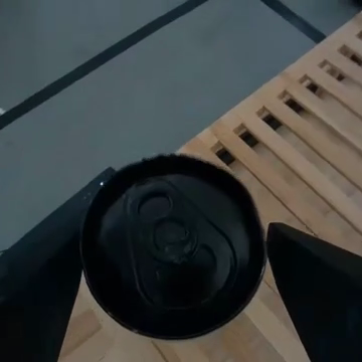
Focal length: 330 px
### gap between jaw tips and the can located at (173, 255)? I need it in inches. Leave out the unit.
0.9

